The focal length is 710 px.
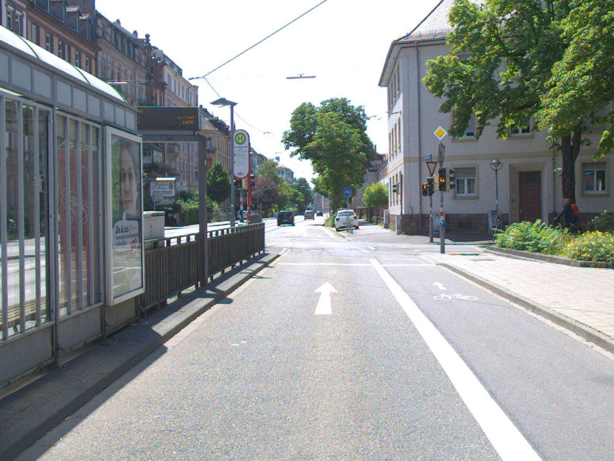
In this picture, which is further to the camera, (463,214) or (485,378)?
(463,214)

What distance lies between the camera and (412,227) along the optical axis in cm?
3953

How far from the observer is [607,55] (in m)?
18.1

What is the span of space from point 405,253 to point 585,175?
1779cm

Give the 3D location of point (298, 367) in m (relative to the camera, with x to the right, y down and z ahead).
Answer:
(-0.08, 1.30, 7.16)

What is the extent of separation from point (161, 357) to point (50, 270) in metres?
1.83

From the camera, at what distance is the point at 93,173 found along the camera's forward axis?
751cm

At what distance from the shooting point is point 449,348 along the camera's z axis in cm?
796

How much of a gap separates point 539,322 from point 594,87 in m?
11.9

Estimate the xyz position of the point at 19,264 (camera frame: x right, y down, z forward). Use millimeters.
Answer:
(-2268, 256, 5803)

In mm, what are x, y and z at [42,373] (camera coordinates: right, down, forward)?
(-2235, 1153, 6230)

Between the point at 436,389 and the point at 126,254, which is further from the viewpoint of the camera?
the point at 126,254

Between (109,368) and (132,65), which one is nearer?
(109,368)

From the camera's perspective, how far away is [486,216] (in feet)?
124

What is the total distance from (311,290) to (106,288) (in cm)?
674

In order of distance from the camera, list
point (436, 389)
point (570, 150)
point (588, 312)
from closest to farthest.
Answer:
point (436, 389)
point (588, 312)
point (570, 150)

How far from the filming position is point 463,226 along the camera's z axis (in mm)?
38768

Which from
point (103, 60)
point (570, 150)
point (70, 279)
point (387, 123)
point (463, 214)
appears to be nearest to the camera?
point (70, 279)

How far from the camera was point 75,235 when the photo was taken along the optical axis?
7996 millimetres

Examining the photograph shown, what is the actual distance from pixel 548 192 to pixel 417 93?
8.92 meters

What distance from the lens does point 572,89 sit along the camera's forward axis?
1928cm

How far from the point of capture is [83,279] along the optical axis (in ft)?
23.4

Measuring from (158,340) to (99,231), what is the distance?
1.45m
